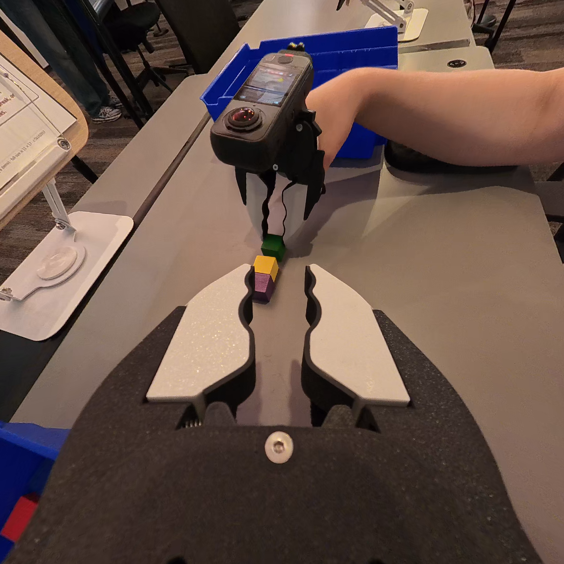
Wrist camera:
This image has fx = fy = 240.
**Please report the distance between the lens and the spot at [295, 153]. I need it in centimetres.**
around 22.5 cm

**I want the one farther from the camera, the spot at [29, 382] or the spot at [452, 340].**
the spot at [29, 382]

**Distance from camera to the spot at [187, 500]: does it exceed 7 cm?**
nope

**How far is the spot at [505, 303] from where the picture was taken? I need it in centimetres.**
around 24.9 cm

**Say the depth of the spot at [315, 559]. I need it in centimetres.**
around 3.7 cm

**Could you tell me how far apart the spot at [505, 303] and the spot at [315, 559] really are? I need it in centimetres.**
around 31.4 cm

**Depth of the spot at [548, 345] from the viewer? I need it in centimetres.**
around 22.4 cm

